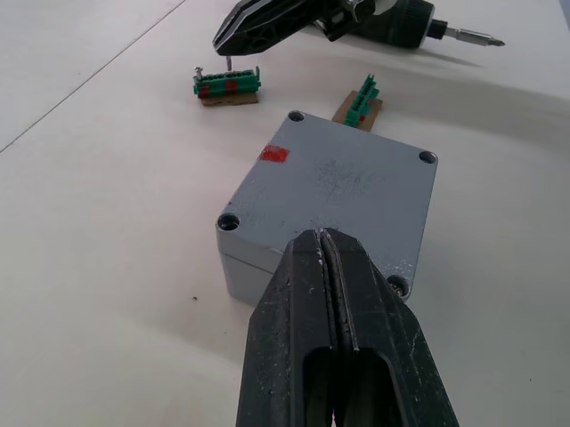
delta depth the surface at [391, 161] vs the surface at [313, 242]? Report lengths in centimetres. -> About 4.0 centimeters.
What is the distance between the camera and the box near [329, 200]? Report lengths in centimetres. -> About 12.5 centimeters.
Along the viewing direction, how far away is the surface at [368, 85]? Report lengths in centimetres. -> About 22.9 centimeters.
nearer the camera? the surface at [389, 213] or the surface at [297, 114] -> The surface at [389, 213].
